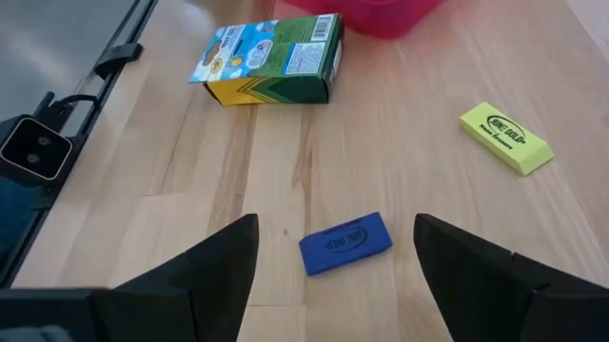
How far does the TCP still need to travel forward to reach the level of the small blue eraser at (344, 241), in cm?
4.8 cm

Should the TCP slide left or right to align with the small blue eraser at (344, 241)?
Right

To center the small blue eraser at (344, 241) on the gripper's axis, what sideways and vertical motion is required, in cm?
Right 1.1 cm and down 3.9 cm

